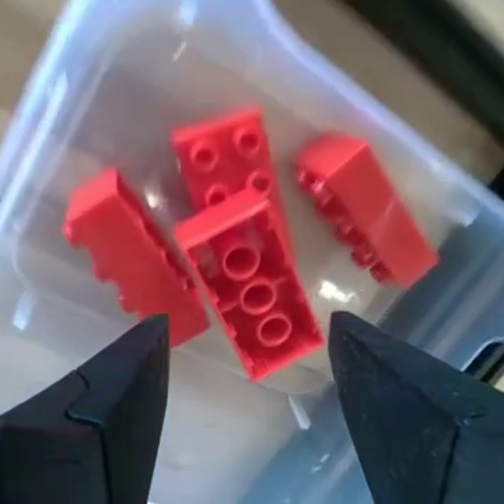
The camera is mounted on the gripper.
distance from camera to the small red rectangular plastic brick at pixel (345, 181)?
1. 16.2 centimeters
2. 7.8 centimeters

1

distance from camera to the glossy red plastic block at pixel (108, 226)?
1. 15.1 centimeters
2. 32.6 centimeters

1

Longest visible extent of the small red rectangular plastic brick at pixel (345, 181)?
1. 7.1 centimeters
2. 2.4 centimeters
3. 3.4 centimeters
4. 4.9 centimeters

1

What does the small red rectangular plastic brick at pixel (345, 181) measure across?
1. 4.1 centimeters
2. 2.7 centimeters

2

